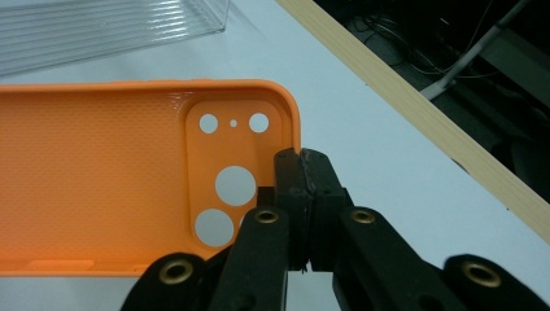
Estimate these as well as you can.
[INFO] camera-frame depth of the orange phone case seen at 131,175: 10.0 centimetres.
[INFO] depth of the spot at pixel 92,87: 8.8 centimetres.
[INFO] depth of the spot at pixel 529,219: 32.1 centimetres.
